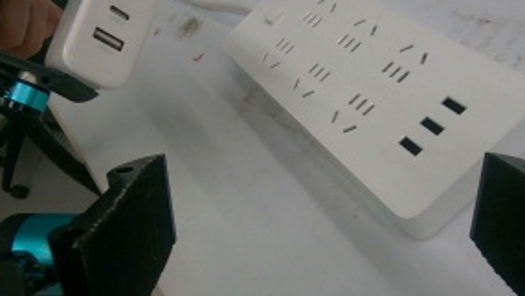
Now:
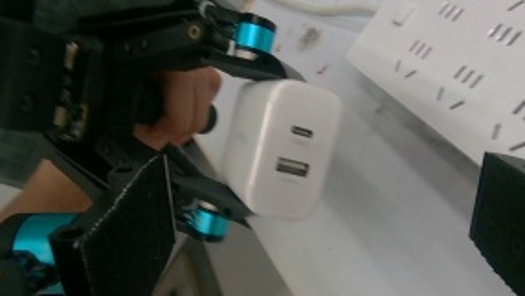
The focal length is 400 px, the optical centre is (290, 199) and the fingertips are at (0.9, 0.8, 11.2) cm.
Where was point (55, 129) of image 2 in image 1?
out of view
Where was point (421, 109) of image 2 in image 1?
[280, 96]
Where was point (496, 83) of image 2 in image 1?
[339, 79]
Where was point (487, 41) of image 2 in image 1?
[336, 46]
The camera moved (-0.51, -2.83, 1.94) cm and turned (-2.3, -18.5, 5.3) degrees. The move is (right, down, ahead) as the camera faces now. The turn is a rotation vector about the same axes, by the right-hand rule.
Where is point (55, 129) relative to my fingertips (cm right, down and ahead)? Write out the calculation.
Match in image 1: out of view, so can't triangulate
Estimated depth ≈ 18.1 cm
Right of the camera = (x - centre x) · depth / focal length = (55 - 290) · 18.1 / 400 = -10.6 cm
Down from the camera = (y - centre y) · depth / focal length = (129 - 199) · 18.1 / 400 = -3.2 cm
Offset = (right, down, depth) - fingertips = (-10.6, -3.2, 18.1) - (0.9, 0.8, 11.2) = (-11.5, -4.0, 6.9) cm
Between the fingers? no
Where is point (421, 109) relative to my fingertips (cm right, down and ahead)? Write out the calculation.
Match in image 1: (280, 96)
Lens distortion: small
Without the rotation = (280, 96) rotated by (2.3, 18.5, -5.3) degrees = (402, 69)
Disparity in y = 69 - 109 = -40 px
Pixels from centre = 69 - 199 = -130 px
Depth = (focal length · move down - pixels from centre · move ahead) / disparity = (400 · (-2.83) - (-130) · 1.94) / (-40) = (-1132 - (-252.2)) / (-40) = -879.8 / (-40) = 22.0 cm
Right of the camera = (x - centre x) · depth / focal length = (421 - 290) · 22.0 / 400 = 7.2 cm
Down from the camera = (y - centre y) · depth / focal length = (109 - 199) · 22.0 / 400 = -5.0 cm
Offset = (right, down, depth) - fingertips = (7.2, -5.0, 22.0) - (0.9, 0.8, 11.2) = (6.3, -5.8, 10.8) cm
Between the fingers? no
